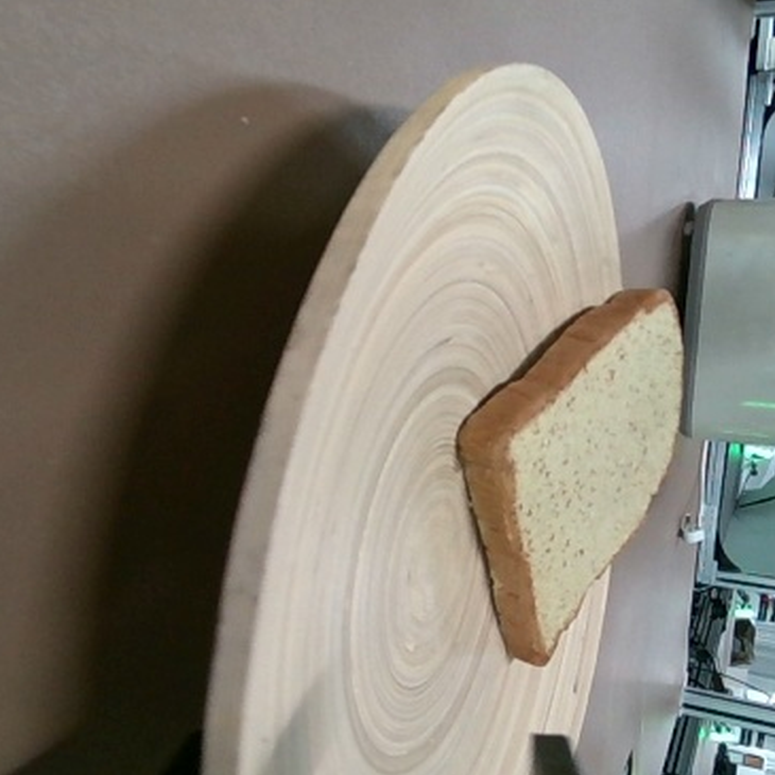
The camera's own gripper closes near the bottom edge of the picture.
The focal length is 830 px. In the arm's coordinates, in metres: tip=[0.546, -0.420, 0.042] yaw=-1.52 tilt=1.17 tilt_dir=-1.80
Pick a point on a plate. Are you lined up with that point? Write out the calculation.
Plate: pixel (383, 561)
Going straight down, the gripper lands at: (325, 755)
Offset right in the picture ≈ 0.048 m
Offset up in the picture ≈ 0.020 m
Picture right, in the arm's axes = (cos(yaw), sin(yaw)) = (cos(-1.52), sin(-1.52)) = (0.051, -0.999)
Picture up, in the arm's axes = (-sin(yaw), cos(yaw)) = (0.999, 0.051)
Move = offset right × picture right + offset up × picture up = 0.048 × (0.051, -0.999) + 0.020 × (0.999, 0.051) = (0.022, -0.047) m
New position = tip + move = (0.546, -0.420) + (0.022, -0.047) = (0.568, -0.467) m
Distance to move = √(0.022² + (-0.047)²) = 0.052 m
Lined up (within 0.02 m)? 0.052 ≥ 0.02, so no
